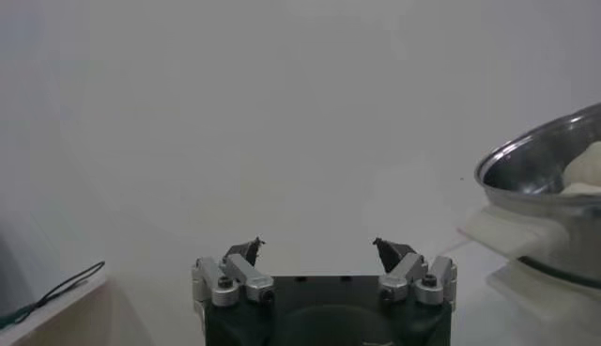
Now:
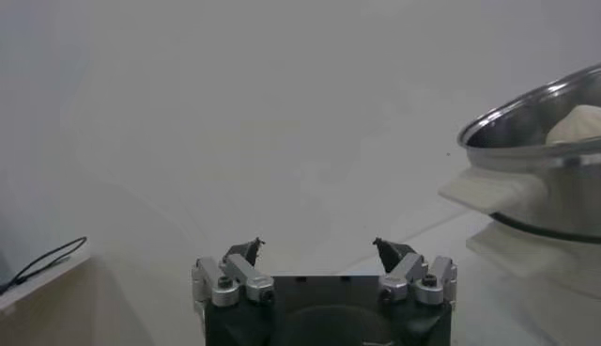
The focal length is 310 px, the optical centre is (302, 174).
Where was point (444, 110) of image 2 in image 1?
[457, 135]
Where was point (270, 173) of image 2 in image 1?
[285, 198]
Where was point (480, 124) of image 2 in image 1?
[495, 157]
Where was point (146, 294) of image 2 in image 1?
[162, 317]
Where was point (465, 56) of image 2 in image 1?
[476, 83]
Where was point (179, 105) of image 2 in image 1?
[197, 132]
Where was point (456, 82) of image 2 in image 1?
[468, 107]
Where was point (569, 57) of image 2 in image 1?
[581, 83]
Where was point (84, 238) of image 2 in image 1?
[103, 263]
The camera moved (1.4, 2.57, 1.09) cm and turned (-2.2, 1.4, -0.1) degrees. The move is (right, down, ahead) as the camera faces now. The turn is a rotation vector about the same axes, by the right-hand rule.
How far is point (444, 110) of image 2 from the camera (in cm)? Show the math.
Match in image 1: (457, 135)
Lens distortion: small
Corrected for the turn = (457, 135) rotated by (2.2, -1.4, 0.1) degrees = (449, 124)
Parallax in y = 124 − 110 = 14 px
Pixels from centre = 124 − 174 = -50 px
Depth = (focal length × move down − pixels from centre × move ahead) / parallax = (310 × 2.57 − (-50) × 1.09) / 14 = (796.7 − (-54.5)) / 14 = 851.2 / 14 = 60.8 cm
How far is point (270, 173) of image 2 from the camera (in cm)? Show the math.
Match in image 1: (285, 198)
Lens distortion: small
Corrected for the turn = (285, 198) rotated by (2.2, -1.4, 0.1) degrees = (277, 186)
Parallax in y = 186 − 173 = 13 px
Pixels from centre = 186 − 174 = 12 px
Depth = (focal length × move down − pixels from centre × move ahead) / parallax = (310 × 2.57 − 12 × 1.09) / 13 = (796.7 − 13.08) / 13 = 783.62 / 13 = 60.3 cm
